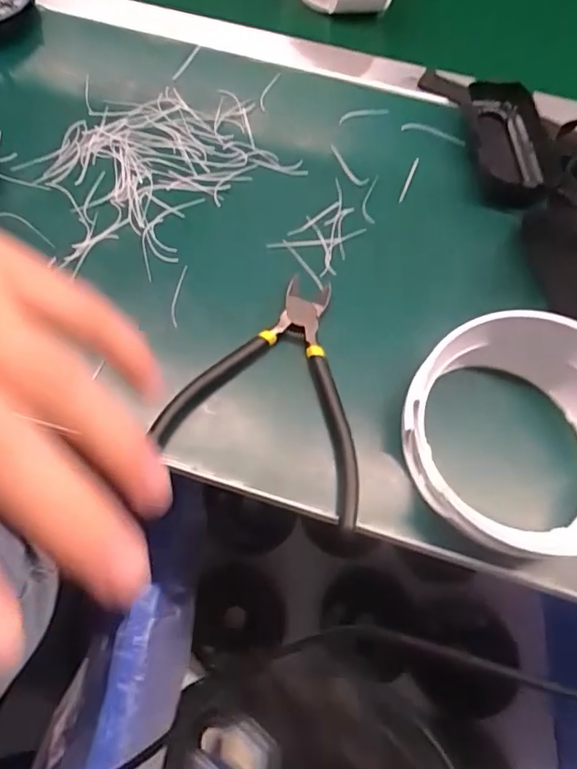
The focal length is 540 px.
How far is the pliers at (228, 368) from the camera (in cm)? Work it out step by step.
Opposite edges: (293, 279), (350, 534)
Real size across the line of sight: about 15.3 cm
Size in pixels = sqrt((350 - 293)^2 + (534 - 279)^2) = 261 px
Depth = focal length * real size / size in pixels = 540 * 15.3 / 261 = 31.7 cm
